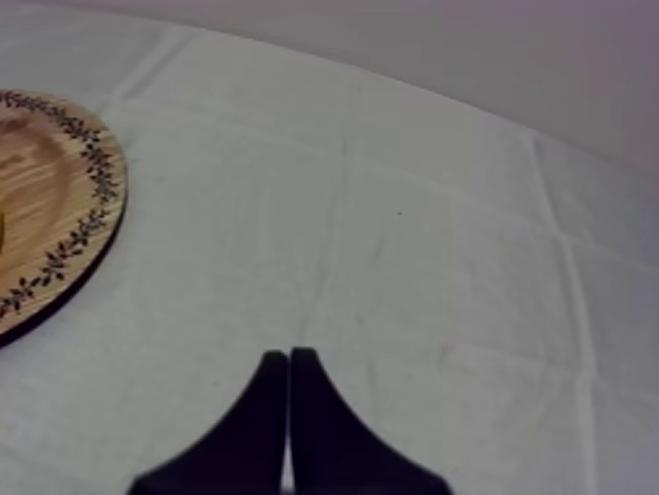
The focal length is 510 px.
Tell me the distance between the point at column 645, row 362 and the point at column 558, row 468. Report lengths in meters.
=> Roughly 0.162m in a straight line.
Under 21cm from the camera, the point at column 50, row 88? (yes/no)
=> No
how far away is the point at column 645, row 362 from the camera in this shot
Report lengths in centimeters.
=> The point at column 645, row 362 sits about 38.2cm away.
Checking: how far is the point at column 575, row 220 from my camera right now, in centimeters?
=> I'd estimate 50.2cm.
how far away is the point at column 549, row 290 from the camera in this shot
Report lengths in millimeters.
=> 413mm or so.
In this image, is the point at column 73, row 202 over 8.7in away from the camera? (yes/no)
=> Yes
